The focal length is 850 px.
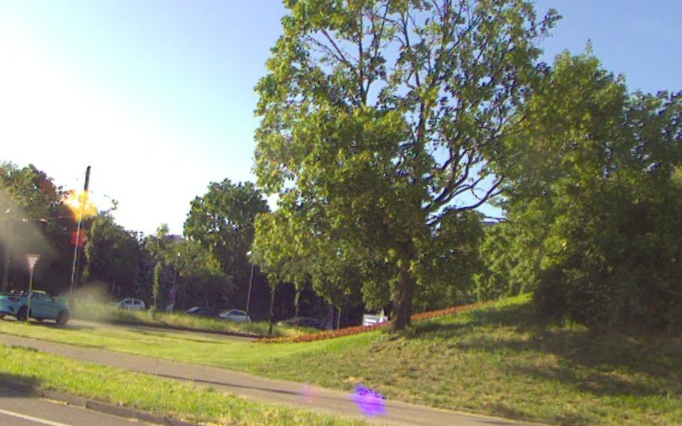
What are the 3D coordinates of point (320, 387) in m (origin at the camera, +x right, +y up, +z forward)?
(-0.47, -3.95, 19.91)

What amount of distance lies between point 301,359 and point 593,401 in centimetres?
933

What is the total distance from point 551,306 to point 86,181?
3211cm

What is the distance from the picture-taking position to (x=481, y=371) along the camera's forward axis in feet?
66.4

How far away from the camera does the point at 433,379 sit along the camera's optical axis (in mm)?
20158

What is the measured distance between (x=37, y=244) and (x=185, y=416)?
65.6 meters

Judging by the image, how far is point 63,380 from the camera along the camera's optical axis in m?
13.6

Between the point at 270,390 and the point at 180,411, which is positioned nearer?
the point at 180,411

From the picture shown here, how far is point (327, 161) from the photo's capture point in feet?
68.1

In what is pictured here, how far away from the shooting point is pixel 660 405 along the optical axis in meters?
17.4

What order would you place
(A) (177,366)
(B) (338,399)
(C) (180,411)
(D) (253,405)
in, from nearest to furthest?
(C) (180,411)
(D) (253,405)
(B) (338,399)
(A) (177,366)

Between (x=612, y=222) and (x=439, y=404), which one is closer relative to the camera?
(x=439, y=404)

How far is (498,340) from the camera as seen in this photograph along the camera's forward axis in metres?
22.4

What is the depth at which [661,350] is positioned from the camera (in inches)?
790

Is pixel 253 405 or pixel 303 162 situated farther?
pixel 303 162

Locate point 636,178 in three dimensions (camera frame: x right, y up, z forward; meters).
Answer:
(6.69, 0.69, 21.38)

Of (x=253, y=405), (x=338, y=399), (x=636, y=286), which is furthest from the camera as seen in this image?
(x=636, y=286)

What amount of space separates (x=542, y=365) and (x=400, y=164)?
771cm

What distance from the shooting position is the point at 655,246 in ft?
71.1

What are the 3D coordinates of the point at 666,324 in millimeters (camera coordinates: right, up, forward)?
(7569, -2611, 21566)

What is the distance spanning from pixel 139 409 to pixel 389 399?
310 inches

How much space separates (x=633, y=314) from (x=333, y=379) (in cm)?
724

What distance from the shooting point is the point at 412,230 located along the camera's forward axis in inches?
874
